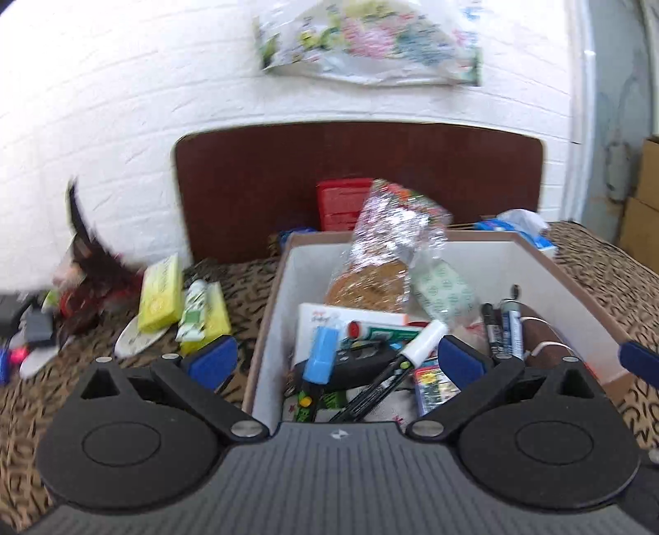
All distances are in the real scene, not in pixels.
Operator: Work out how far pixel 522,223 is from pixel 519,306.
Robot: 26.4 centimetres
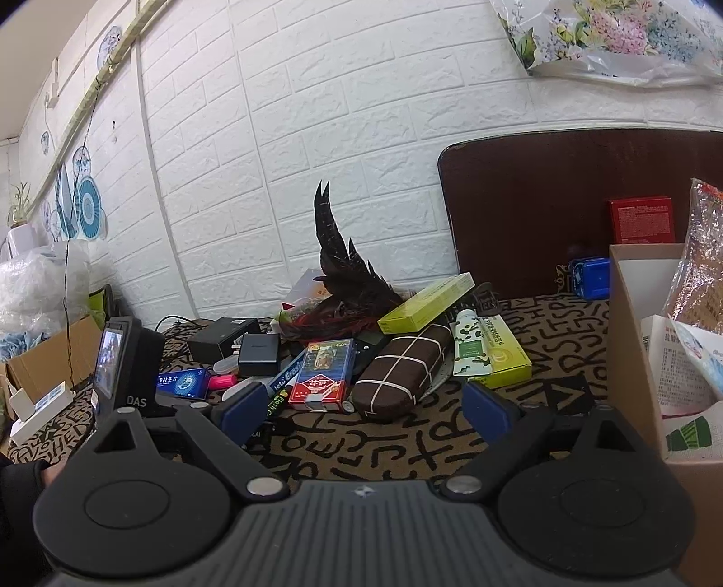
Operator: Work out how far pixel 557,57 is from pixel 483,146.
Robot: 18.7 centimetres
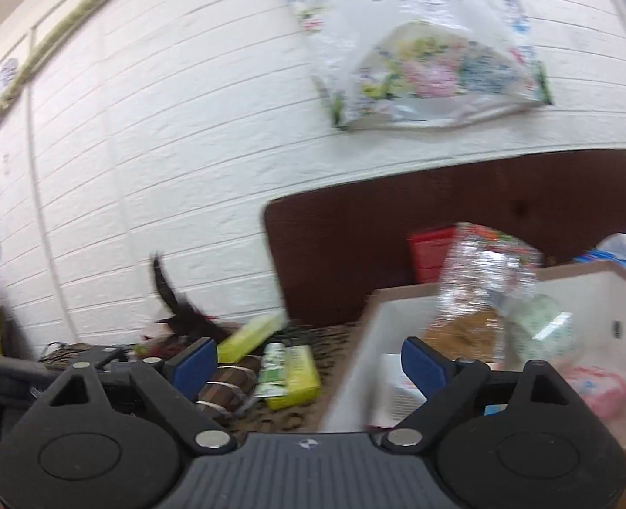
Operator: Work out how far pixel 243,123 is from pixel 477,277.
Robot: 47.8 centimetres
